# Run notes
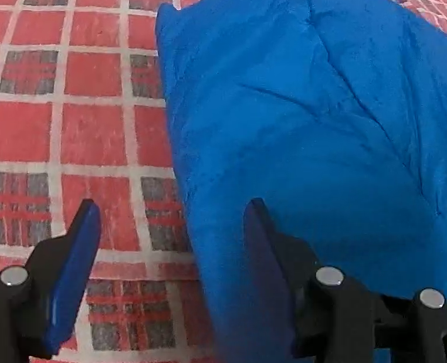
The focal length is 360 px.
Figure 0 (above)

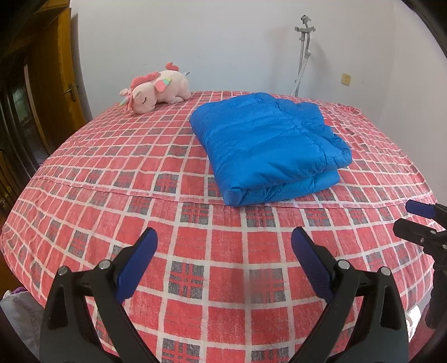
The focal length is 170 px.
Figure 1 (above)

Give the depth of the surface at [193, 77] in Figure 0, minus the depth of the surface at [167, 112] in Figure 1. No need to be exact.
-381 mm.
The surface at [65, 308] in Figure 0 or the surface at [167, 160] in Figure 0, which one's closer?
The surface at [65, 308] in Figure 0.
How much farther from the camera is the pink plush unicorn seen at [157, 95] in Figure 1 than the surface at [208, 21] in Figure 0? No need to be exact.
386 mm.
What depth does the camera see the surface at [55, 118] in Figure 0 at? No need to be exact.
206 mm.
